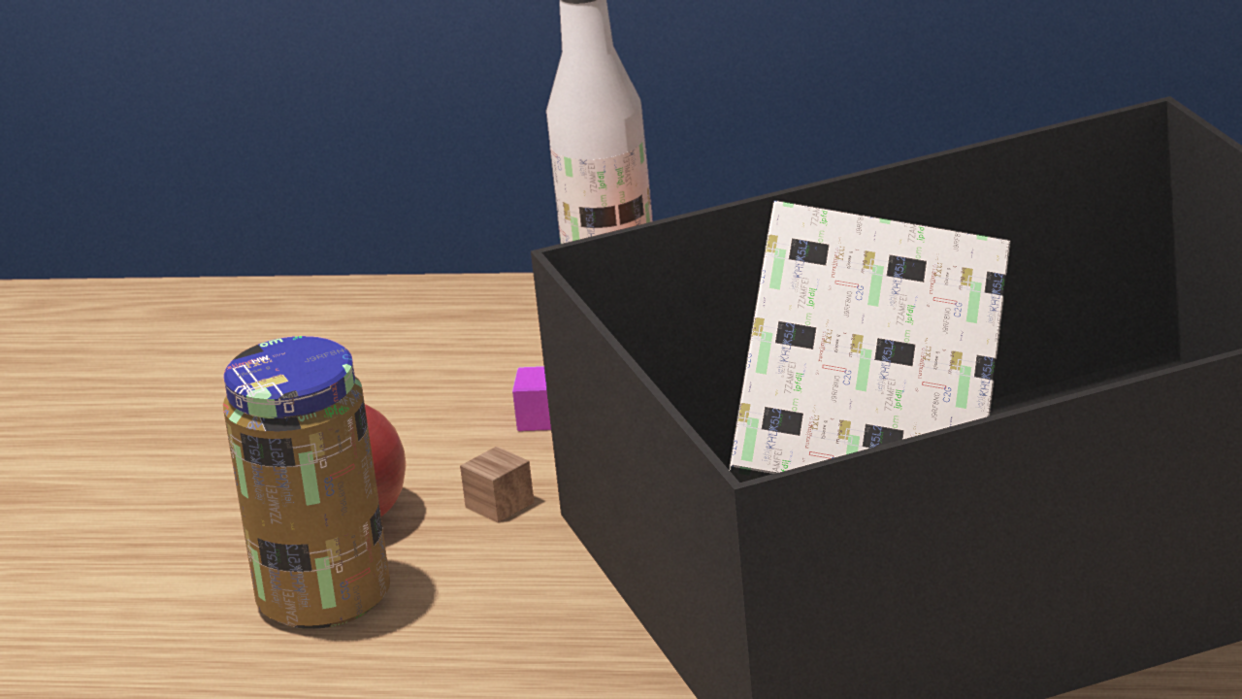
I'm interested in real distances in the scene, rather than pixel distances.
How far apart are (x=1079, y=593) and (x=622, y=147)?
0.520m

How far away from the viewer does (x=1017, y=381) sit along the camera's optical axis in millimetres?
1938

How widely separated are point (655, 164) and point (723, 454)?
0.514 m

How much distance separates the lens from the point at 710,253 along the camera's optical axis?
5.992ft

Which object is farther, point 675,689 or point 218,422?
point 218,422

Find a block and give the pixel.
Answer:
(497, 483)

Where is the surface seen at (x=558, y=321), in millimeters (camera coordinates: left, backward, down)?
(34, -1770, -15)

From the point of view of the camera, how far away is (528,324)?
6.850 ft

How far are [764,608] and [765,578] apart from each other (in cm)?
1.7

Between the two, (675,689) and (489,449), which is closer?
(675,689)

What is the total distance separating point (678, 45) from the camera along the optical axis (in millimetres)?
2312

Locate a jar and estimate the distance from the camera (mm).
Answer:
(306, 482), 1733 mm

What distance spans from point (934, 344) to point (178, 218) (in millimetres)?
913

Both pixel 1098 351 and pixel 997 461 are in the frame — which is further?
pixel 1098 351

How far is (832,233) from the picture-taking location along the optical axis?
171.5cm

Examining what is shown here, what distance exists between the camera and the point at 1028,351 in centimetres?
193.2

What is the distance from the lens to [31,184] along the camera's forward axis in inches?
96.35

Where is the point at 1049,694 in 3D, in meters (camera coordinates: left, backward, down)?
(-0.220, -1.657, 0.177)

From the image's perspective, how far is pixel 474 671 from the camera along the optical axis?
1.729 m
